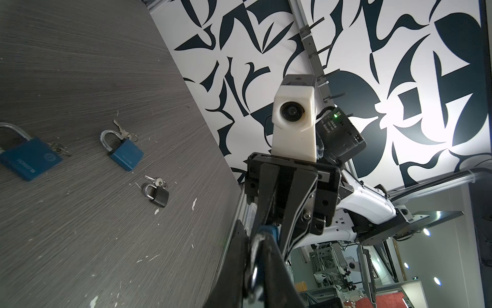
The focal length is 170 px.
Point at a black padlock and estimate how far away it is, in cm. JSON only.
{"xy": [159, 198], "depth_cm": 33.3}
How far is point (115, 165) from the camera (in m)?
0.290
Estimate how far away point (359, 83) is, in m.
0.615
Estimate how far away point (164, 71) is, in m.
0.527
